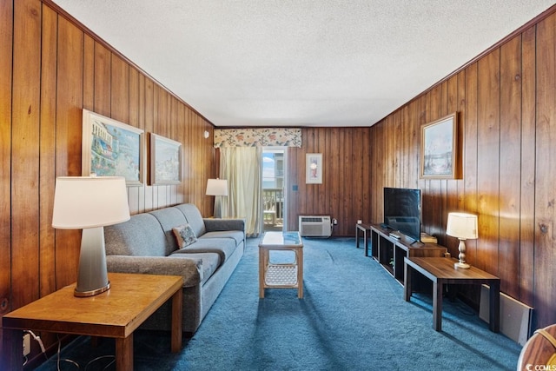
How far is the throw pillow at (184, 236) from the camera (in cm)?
290.0
